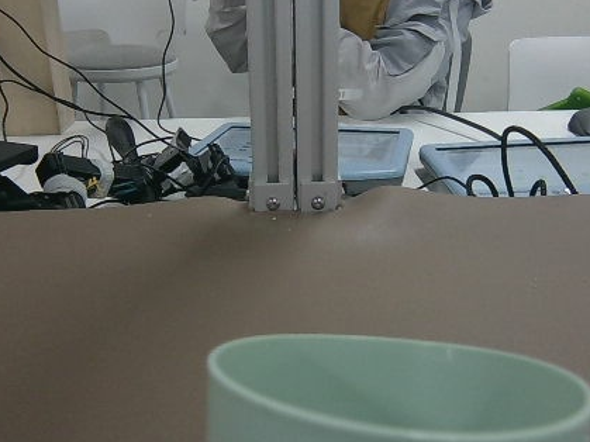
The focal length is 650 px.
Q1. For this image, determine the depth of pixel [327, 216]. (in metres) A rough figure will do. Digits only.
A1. 0.48

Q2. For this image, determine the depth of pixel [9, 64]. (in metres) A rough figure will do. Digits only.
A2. 1.05

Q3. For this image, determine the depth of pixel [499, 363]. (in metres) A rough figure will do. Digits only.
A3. 0.17

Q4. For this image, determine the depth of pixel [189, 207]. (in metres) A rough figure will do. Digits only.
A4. 0.50

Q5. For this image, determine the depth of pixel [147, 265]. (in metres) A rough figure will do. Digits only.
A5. 0.42

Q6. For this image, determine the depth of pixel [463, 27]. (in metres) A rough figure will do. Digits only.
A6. 1.20

